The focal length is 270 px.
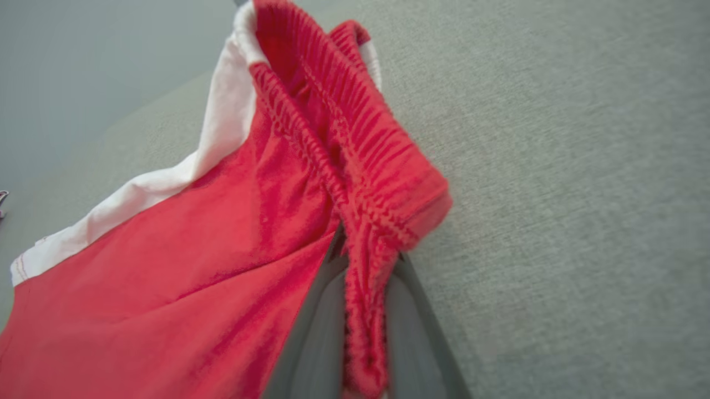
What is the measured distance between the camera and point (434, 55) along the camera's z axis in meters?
0.174

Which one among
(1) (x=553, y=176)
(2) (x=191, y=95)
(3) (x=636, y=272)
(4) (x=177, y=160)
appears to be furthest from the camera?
(2) (x=191, y=95)

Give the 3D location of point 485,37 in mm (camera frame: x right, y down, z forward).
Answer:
(82, -101, 168)

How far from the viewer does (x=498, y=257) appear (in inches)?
4.24

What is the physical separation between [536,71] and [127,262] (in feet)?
0.876

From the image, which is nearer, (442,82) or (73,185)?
(442,82)

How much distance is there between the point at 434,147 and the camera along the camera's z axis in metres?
0.140

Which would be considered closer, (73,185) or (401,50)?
(401,50)

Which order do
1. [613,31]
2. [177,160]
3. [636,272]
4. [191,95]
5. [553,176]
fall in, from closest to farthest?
[636,272] → [553,176] → [613,31] → [177,160] → [191,95]

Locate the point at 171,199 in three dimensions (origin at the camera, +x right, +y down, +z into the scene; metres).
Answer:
(-0.127, 0.000, 0.187)

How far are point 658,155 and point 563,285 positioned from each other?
69 millimetres

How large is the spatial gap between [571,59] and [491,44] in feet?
0.145

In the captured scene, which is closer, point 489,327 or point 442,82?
point 489,327

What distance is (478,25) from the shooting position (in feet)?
0.575

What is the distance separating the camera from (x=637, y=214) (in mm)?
99

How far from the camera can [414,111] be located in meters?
0.156

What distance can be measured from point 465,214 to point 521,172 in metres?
0.032

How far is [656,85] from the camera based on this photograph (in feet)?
0.389

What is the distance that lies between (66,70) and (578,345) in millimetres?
802

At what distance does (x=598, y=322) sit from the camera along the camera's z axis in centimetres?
9.0

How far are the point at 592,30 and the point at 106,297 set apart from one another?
0.326 m

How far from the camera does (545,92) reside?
0.443 feet

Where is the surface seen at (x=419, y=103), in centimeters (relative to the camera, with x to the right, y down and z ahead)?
(3.8, -5.5, 15.7)
